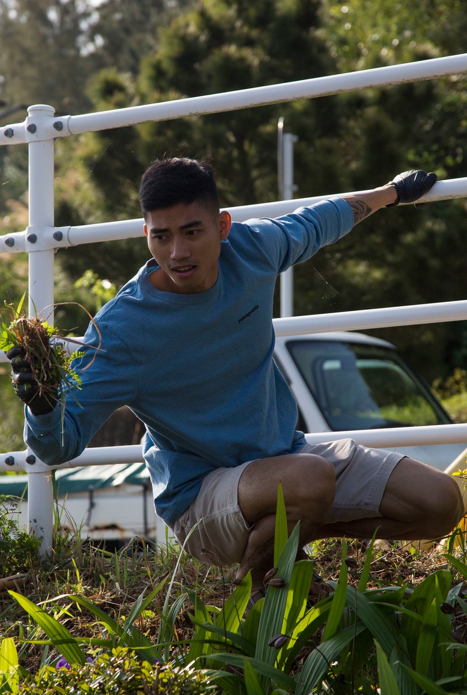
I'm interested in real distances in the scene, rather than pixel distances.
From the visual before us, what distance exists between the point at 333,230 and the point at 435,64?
26.9 inches

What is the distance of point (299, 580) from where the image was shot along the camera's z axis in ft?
11.8

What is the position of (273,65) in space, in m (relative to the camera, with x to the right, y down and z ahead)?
(0.59, -4.09, 24.33)

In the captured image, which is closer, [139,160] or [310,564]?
[310,564]

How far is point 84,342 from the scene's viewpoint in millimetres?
4493

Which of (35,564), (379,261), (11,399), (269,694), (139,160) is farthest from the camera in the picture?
(11,399)

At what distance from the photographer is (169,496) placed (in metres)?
4.91

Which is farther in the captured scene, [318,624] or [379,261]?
[379,261]

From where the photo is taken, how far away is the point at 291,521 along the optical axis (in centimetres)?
435

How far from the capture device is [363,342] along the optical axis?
12.4 metres

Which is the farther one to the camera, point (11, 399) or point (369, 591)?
point (11, 399)

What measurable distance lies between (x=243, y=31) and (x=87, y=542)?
1975 centimetres

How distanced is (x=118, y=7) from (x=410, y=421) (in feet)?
157

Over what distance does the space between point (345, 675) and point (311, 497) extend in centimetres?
88

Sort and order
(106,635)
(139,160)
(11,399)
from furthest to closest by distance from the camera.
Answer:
1. (11,399)
2. (139,160)
3. (106,635)

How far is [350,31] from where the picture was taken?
104 feet

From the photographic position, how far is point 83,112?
5440 centimetres

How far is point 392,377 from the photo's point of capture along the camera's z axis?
1263 cm

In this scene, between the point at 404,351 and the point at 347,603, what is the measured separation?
71.3 feet

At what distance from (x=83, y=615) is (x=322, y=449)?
2.93 ft

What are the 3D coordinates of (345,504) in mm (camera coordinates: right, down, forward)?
(323, 453, 4822)

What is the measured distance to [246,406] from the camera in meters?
4.85

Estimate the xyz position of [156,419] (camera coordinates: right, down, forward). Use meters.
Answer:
(-0.22, 0.20, 4.74)
